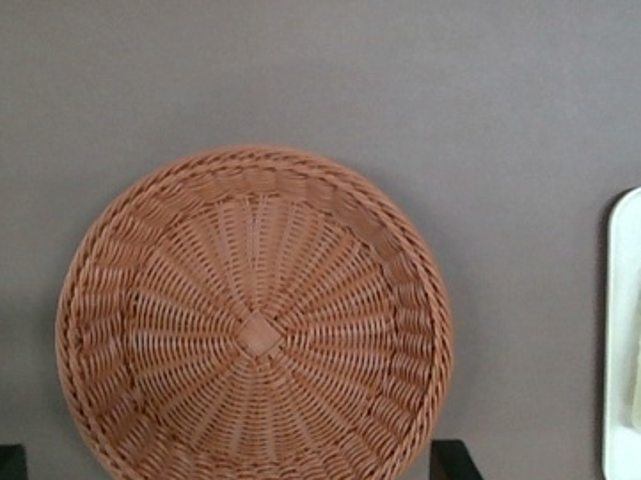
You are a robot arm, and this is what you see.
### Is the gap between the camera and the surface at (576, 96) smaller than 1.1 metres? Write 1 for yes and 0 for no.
1

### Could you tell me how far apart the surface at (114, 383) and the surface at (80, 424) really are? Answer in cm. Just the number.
4.0

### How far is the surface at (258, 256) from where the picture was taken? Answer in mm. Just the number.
546

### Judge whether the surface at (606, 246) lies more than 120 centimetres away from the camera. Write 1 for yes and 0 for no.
0

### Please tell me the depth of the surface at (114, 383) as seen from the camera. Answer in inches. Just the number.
21.3

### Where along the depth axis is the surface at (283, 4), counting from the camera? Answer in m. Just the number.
0.539

